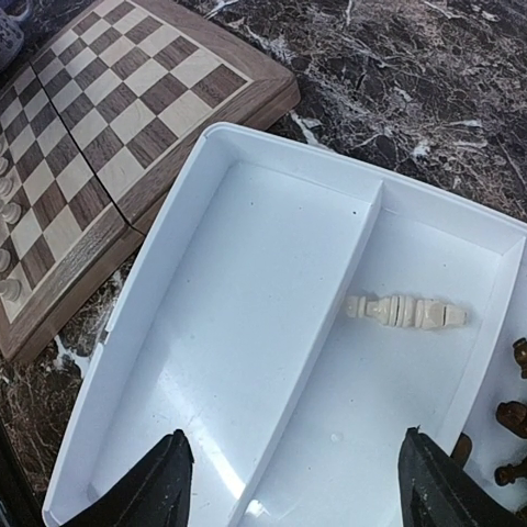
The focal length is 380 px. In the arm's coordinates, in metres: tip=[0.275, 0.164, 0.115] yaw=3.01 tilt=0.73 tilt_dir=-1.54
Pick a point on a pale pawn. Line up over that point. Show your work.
Pale pawn: at (397, 310)
Going straight down, the gripper lands at: (323, 411)
Gap right in the picture ≈ 0.039 m
Gap up in the picture ≈ 0.053 m
Picture right, in the arm's axes = (cos(yaw), sin(yaw)) = (cos(3.01), sin(3.01)) = (-0.991, 0.131)
Picture up, in the arm's axes = (-sin(yaw), cos(yaw)) = (-0.131, -0.991)
Move = gap right × picture right + gap up × picture up = 0.039 × (-0.991, 0.131) + 0.053 × (-0.131, -0.991) = (-0.046, -0.047) m
Target = tip + move = (0.275, 0.164) + (-0.046, -0.047) = (0.229, 0.117) m
Length of the move = √((-0.046)² + (-0.047)²) = 0.066 m
Lined up before moving (within 0.02 m)? 0.066 ≥ 0.02, so no
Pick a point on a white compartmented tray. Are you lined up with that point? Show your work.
White compartmented tray: at (232, 346)
Going straight down, the gripper lands at: (323, 411)
Gap right in the picture ≈ -0.052 m
Gap up in the picture ≈ 0.035 m
Picture right, in the arm's axes = (cos(yaw), sin(yaw)) = (cos(3.01), sin(3.01)) = (-0.991, 0.131)
Picture up, in the arm's axes = (-sin(yaw), cos(yaw)) = (-0.131, -0.991)
Move = gap right × picture right + gap up × picture up = -0.052 × (-0.991, 0.131) + 0.035 × (-0.131, -0.991) = (0.047, -0.041) m
Target = tip + move = (0.275, 0.164) + (0.047, -0.041) = (0.322, 0.123) m
Length of the move = √(0.047² + (-0.041)²) = 0.062 m
Lined up (within 0.02 m)? 0.062 ≥ 0.02, so no
